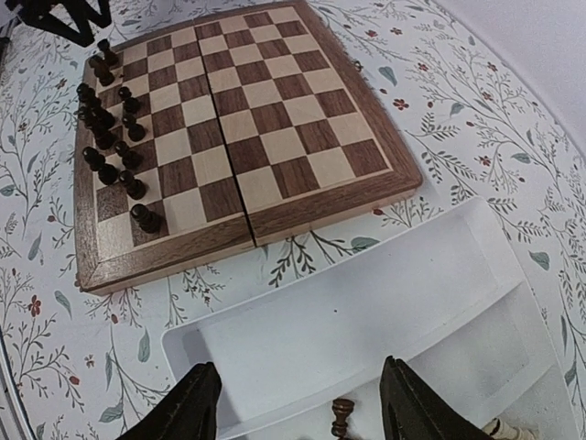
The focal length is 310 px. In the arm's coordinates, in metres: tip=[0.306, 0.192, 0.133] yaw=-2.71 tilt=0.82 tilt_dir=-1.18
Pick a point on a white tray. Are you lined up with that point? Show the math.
White tray: at (291, 348)
Where the gripper would land if lowered straight down: (291, 356)
Error right in the picture ≈ 0.001 m
Error up in the picture ≈ 0.005 m
Picture right, in the arm's axes = (cos(yaw), sin(yaw)) = (cos(-2.71), sin(-2.71)) = (-0.908, -0.418)
Picture up, in the arm's axes = (-sin(yaw), cos(yaw)) = (0.418, -0.908)
Move = error right × picture right + error up × picture up = 0.001 × (-0.908, -0.418) + 0.005 × (0.418, -0.908) = (0.001, -0.005) m
Target = tip + move = (0.306, 0.192) + (0.001, -0.005) = (0.307, 0.187) m
Distance to move = √(0.001² + (-0.005)²) = 0.005 m
Lined up (within 0.02 m)? 0.005 < 0.02, so yes
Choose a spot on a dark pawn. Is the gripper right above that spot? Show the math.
Dark pawn: at (149, 220)
Where the gripper would land if lowered straight down: (291, 356)
Error right in the picture ≈ -0.098 m
Error up in the picture ≈ 0.090 m
Picture right, in the arm's axes = (cos(yaw), sin(yaw)) = (cos(-2.71), sin(-2.71)) = (-0.908, -0.418)
Picture up, in the arm's axes = (-sin(yaw), cos(yaw)) = (0.418, -0.908)
Move = error right × picture right + error up × picture up = -0.098 × (-0.908, -0.418) + 0.090 × (0.418, -0.908) = (0.127, -0.041) m
Target = tip + move = (0.306, 0.192) + (0.127, -0.041) = (0.433, 0.151) m
Distance to move = √(0.127² + (-0.041)²) = 0.133 m
Lined up (within 0.02 m)? 0.133 ≥ 0.02, so no
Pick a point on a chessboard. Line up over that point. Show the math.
Chessboard: at (271, 144)
Where the gripper would land if lowered straight down: (291, 356)
Error right in the picture ≈ -0.013 m
Error up in the picture ≈ 0.159 m
Picture right, in the arm's axes = (cos(yaw), sin(yaw)) = (cos(-2.71), sin(-2.71)) = (-0.908, -0.418)
Picture up, in the arm's axes = (-sin(yaw), cos(yaw)) = (0.418, -0.908)
Move = error right × picture right + error up × picture up = -0.013 × (-0.908, -0.418) + 0.159 × (0.418, -0.908) = (0.078, -0.139) m
Target = tip + move = (0.306, 0.192) + (0.078, -0.139) = (0.384, 0.053) m
Distance to move = √(0.078² + (-0.139)²) = 0.159 m
Lined up before moving (within 0.02 m)? 0.159 ≥ 0.02, so no
